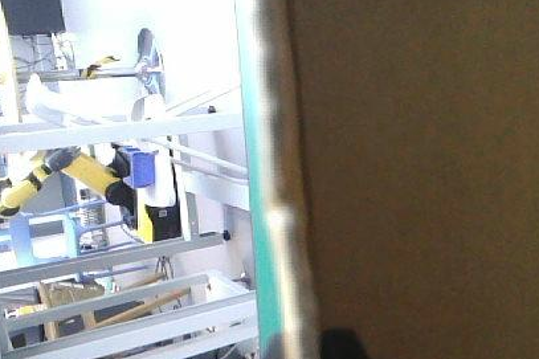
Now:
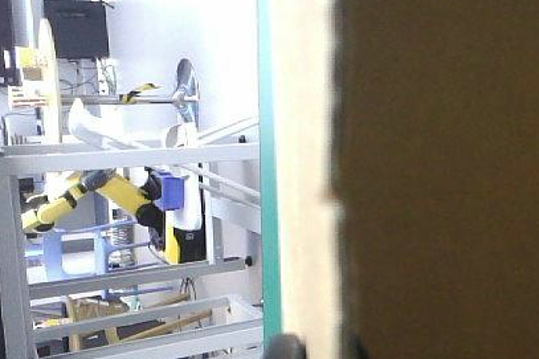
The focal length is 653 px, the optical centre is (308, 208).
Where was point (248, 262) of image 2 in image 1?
[225, 237]
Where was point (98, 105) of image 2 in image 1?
[57, 81]
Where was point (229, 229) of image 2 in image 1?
[204, 204]
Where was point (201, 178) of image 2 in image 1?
[172, 152]
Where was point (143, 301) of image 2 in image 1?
[119, 281]
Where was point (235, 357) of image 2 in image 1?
[218, 335]
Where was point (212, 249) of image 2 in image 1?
[187, 225]
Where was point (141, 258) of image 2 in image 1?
[113, 238]
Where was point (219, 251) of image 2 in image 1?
[194, 226]
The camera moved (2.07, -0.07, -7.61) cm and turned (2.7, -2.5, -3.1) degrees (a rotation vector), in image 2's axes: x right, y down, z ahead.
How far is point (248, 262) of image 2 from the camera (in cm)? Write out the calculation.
Same point in image 1: (225, 237)
Lens distortion: small
With the camera's turn undone = (225, 237) rotated by (-2.7, 2.5, 3.1) degrees = (251, 264)
Parallax in x = 251 - 248 = 3 px, too small to triangulate
Depth ≈ 322.0 cm
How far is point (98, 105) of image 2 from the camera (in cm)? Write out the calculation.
Same point in image 1: (57, 81)
Lens distortion: small
With the camera's turn undone = (57, 81) rotated by (-2.7, 2.5, 3.1) degrees = (97, 102)
Parallax in y = 102 - 105 = -3 px, too small to triangulate
Depth ≈ 462.9 cm
